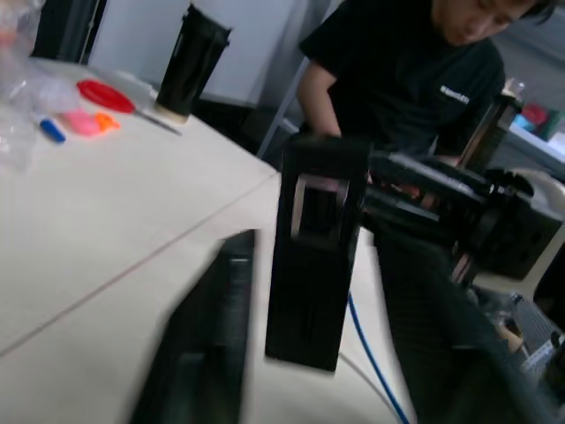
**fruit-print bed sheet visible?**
No

